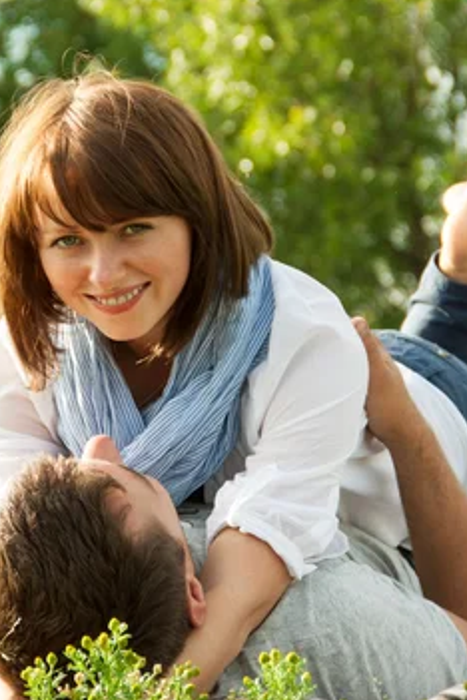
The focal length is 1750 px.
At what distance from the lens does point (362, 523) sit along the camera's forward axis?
14.9ft

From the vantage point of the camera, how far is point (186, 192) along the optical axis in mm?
3895

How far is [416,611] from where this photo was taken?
3.86 meters

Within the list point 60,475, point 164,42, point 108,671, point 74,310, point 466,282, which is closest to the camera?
point 108,671

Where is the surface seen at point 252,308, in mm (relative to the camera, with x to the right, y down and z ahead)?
(44, -97, 4064)

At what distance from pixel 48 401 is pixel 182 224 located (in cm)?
62

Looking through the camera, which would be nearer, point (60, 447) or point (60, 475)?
point (60, 475)

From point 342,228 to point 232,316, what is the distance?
11.1 m

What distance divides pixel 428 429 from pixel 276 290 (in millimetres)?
508

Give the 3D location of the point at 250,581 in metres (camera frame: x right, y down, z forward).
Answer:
(0.03, 0.48, 3.64)

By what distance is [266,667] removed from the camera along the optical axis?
307 centimetres

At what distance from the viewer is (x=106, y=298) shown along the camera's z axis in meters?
3.94

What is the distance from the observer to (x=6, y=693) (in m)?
3.41

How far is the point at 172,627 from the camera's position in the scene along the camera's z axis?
11.2ft

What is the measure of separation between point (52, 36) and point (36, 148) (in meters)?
16.7

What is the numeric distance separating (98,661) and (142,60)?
16814 mm

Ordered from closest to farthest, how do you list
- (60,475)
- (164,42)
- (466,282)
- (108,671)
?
1. (108,671)
2. (60,475)
3. (466,282)
4. (164,42)

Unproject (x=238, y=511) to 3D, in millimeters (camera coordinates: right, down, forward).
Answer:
(10, 340, 3711)

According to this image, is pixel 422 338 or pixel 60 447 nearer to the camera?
pixel 60 447

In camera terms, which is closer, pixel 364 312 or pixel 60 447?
pixel 60 447

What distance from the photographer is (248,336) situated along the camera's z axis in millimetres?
4028

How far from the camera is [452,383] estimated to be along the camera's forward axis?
5.19m

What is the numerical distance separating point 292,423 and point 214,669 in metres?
0.62
